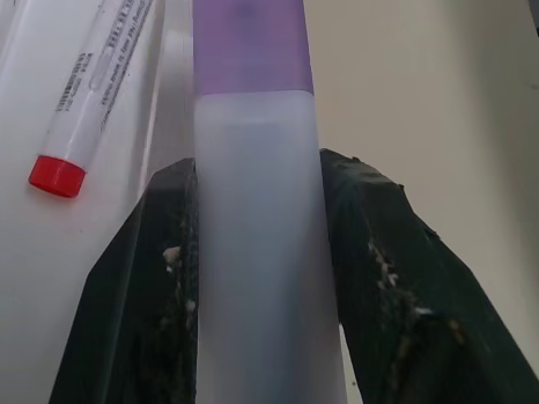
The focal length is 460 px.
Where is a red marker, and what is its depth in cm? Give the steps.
Pixel: (94, 83)
Endpoints: (98, 12), (140, 29)
Apparent span = √((140 - 98)² + (29 - 12)²) = 45 px
True span ≈ 1.3 cm
Distance from the camera = focal length × true span / apparent span = 460 × 1.3 / 45 = 13.3 cm
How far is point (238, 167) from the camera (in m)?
0.092
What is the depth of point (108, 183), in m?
0.129
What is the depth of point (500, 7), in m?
0.199
